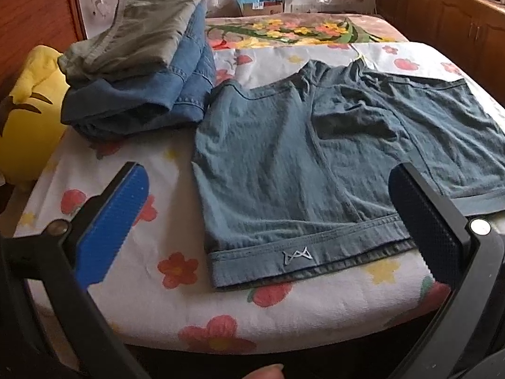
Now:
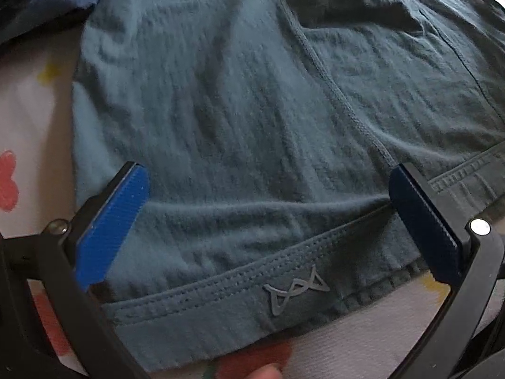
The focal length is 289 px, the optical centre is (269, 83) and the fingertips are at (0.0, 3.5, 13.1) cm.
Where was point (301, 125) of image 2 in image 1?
[310, 189]
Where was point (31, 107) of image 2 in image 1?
[164, 172]
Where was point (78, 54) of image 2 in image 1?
[193, 147]
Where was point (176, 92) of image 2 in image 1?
[249, 172]
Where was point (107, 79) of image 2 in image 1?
[212, 162]
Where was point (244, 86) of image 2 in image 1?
[284, 170]
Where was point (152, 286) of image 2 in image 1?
[236, 245]
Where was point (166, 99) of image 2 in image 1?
[244, 175]
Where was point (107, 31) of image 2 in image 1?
[209, 135]
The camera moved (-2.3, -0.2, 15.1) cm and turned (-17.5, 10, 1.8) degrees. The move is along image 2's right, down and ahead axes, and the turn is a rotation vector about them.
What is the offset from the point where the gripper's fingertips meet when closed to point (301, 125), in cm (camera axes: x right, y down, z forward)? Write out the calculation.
Match in image 1: (310, 189)
Lens distortion: small
Corrected for the turn = (310, 189) rotated by (17.5, -10, -1.8) degrees = (260, 95)
Parallax in x = 260 - 301 = -41 px
Pixels from centre = 260 - 269 = -9 px
Depth = (focal length * move right - pixels from centre * move ahead) / parallax = (289 * (-2.3) - (-9) * 15.1) / (-41) = (-664.7 - (-135.9)) / (-41) = -528.8 / (-41) = 12.9 cm
Right of the camera = (x - centre x) * depth / focal length = (301 - 269) * 12.9 / 289 = 1.4 cm
Down from the camera = (y - centre y) * depth / focal length = (125 - 83) * 12.9 / 289 = 1.9 cm
From the fingertips = (right, down, depth) - fingertips = (1.4, 1.9, 12.9) - (0.0, 3.5, 13.1) = (1.4, -1.6, -0.2) cm
Would the fingertips close on that exact spot? maybe
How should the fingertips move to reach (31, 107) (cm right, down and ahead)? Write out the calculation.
Match in image 1: (164, 172)
Lens distortion: too large to triangulate
Estimated depth: about 12.7 cm
Right of the camera: about -14.1 cm
Down from the camera: about 1.4 cm
From the fingertips = (right, down, depth) - fingertips = (-14.1, 1.4, 12.7) - (0.0, 3.5, 13.1) = (-14.1, -2.1, -0.4) cm
Would the fingertips close on that exact spot? no
